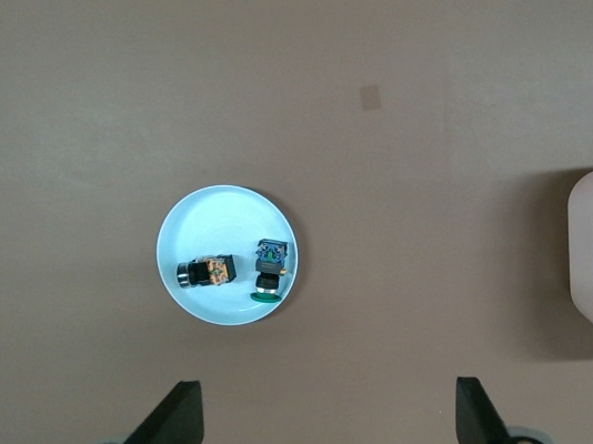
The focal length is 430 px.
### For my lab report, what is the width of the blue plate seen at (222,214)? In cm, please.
18.5 cm

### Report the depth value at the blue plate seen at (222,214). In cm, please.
56.5 cm

